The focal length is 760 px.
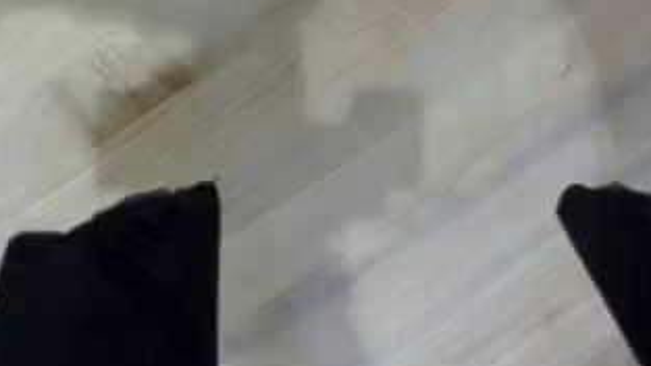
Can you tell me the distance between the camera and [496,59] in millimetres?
481

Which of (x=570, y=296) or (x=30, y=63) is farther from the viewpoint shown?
(x=570, y=296)

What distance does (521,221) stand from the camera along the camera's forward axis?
1.644 feet

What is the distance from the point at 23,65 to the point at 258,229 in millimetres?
171

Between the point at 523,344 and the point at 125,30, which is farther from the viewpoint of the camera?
the point at 523,344

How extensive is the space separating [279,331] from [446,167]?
14.5 centimetres

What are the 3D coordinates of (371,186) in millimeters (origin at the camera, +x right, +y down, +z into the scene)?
(27, 2, 476)

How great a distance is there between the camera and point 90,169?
0.437 metres

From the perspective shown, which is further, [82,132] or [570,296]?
[570,296]

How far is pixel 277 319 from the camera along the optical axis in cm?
47.6

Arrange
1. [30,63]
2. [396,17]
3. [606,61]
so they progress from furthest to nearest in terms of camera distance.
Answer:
[606,61], [396,17], [30,63]

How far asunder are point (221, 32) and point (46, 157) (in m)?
0.127

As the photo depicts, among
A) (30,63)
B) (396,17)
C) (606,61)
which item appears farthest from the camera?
(606,61)

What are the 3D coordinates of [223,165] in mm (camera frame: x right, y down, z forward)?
(-62, -11, 454)

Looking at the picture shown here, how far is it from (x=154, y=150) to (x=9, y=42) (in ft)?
0.346

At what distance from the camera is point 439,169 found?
0.484 metres

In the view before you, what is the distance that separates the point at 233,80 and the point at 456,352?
8.85 inches

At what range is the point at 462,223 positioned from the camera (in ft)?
1.617

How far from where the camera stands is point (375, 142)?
473mm

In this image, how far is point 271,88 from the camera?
1.488 feet

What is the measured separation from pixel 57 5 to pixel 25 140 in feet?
0.267

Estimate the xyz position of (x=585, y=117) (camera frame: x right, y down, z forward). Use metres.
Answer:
(0.160, -0.042, 0.500)

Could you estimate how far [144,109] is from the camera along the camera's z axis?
0.438 m
